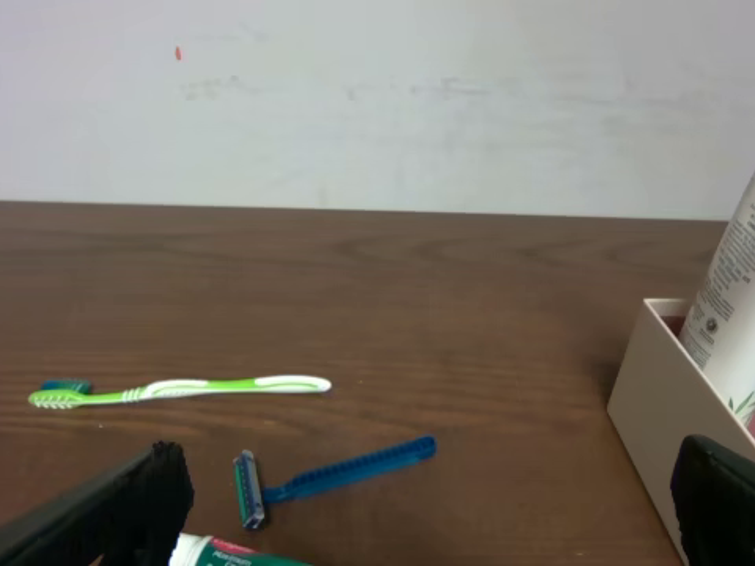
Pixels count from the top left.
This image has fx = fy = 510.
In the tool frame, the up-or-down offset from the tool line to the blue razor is 6.1 in down.
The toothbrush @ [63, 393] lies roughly 13.0 in from the fingertips.
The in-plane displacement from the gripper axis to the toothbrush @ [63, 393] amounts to 9.1 in left and 5.4 in down.
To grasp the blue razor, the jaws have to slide left.
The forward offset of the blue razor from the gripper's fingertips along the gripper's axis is 5.5 in.
